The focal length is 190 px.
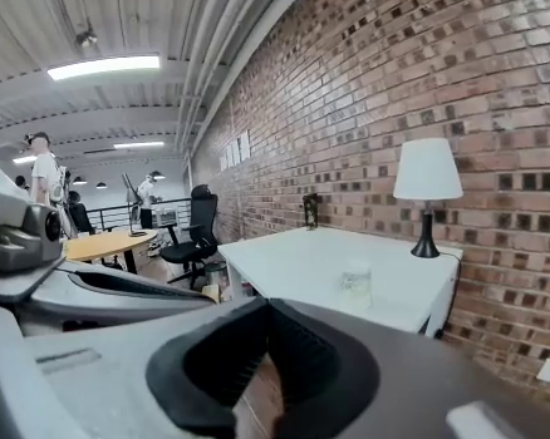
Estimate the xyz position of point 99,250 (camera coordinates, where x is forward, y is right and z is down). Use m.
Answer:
(0.969, -1.140, 0.224)

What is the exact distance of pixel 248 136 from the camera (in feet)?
6.04

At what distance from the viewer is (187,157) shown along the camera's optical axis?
438.1 cm

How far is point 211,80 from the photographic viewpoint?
7.554ft

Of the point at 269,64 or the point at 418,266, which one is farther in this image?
the point at 269,64

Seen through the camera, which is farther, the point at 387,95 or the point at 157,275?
the point at 157,275

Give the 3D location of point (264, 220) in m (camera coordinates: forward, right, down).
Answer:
(1.799, -0.101, 0.007)

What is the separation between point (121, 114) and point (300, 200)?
4.20 meters

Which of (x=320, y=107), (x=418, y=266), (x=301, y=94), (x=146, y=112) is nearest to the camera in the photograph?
(x=418, y=266)

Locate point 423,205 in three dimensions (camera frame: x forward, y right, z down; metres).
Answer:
(0.620, 0.568, -0.046)

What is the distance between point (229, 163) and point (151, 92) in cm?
230.9

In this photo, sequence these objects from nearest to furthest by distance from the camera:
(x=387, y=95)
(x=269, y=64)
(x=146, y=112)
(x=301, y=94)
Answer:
1. (x=387, y=95)
2. (x=301, y=94)
3. (x=269, y=64)
4. (x=146, y=112)

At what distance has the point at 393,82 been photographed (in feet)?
1.95

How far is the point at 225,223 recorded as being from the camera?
3026 mm

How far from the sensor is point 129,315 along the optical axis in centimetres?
6.7

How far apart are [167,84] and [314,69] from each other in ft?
10.03

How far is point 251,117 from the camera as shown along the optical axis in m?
1.71

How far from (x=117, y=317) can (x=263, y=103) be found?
1793 mm

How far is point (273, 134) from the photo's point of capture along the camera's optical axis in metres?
1.45

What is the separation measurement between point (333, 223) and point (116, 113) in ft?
14.93

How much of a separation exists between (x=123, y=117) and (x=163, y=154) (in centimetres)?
138.4

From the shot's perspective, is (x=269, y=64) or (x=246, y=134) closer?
(x=269, y=64)

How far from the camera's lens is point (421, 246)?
1.796 ft
